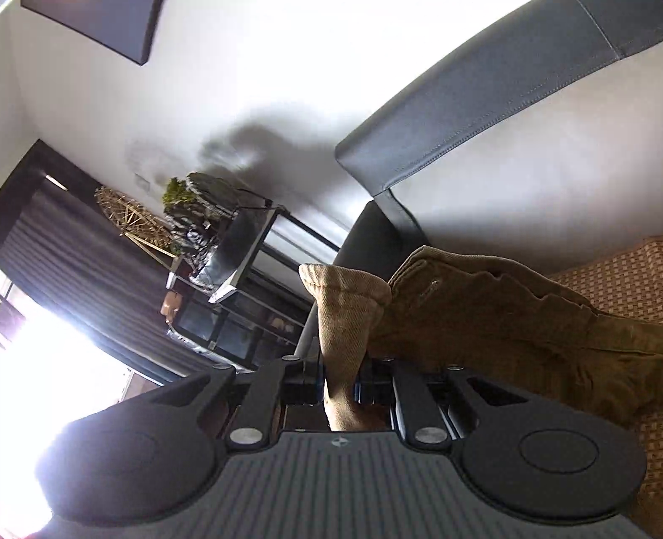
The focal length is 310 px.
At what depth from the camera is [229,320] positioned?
59.07 inches

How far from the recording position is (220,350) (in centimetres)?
147.5

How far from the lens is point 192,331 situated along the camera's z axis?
4.763 ft

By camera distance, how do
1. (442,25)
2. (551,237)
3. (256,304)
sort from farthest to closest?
(256,304)
(551,237)
(442,25)

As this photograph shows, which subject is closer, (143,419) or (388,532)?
(388,532)

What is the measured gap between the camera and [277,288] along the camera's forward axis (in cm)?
162.7

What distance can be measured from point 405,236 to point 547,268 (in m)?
0.370

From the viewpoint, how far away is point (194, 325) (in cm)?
145.7

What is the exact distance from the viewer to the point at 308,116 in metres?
0.686

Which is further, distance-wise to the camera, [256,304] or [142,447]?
[256,304]

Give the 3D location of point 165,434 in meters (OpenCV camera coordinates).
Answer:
(-0.035, 0.034, 0.053)

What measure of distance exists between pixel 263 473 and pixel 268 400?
2.5 cm

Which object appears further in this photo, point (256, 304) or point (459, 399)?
point (256, 304)

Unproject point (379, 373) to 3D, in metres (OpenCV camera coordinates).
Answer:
(0.015, 0.033, 0.095)

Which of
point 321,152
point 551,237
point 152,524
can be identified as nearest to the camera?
point 152,524

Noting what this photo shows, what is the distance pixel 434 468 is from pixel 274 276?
156.5 centimetres

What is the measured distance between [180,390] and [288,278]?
1.475 metres

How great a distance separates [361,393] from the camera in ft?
0.310

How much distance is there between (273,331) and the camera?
145.3 centimetres

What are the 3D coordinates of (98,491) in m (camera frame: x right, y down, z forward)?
(-0.041, 0.039, 0.033)

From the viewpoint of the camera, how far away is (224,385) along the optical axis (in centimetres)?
7.9

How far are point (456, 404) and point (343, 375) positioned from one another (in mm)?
43

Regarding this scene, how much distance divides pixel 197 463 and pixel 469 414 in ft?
0.199
